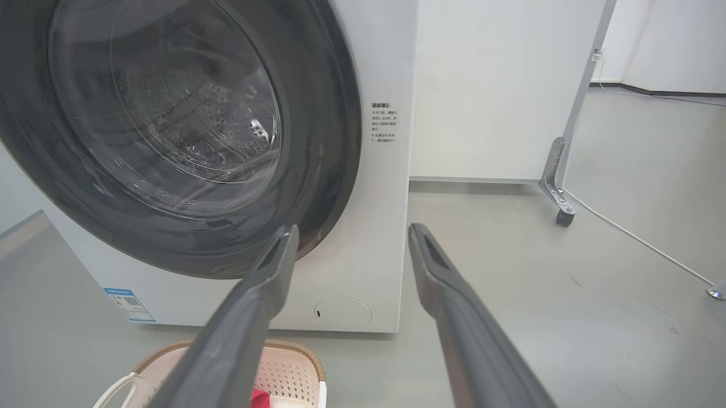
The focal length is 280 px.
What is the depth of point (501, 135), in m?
0.936
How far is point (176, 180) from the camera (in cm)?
42.6
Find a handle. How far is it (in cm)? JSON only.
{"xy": [210, 380], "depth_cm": 5.6}
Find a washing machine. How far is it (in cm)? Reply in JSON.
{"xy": [205, 115], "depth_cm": 38.9}
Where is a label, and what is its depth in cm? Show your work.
Position in the image: (384, 112)
Edge pixels: (384, 101), (384, 143)
Size in pixels = 143 - 101 = 42 px
Physical size ≈ 4.9 cm
Distance = focal length · physical size / size in pixels = 280 · 4.9 / 42 = 32.7 cm
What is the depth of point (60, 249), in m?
0.918
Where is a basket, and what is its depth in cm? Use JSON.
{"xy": [291, 374], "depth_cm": 48.2}
